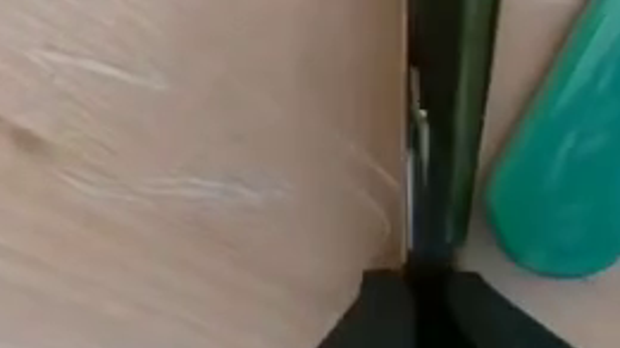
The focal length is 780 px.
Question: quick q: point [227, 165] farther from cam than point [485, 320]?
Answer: Yep

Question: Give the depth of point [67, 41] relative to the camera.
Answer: 10.5 cm

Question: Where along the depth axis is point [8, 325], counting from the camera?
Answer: 11.5 cm

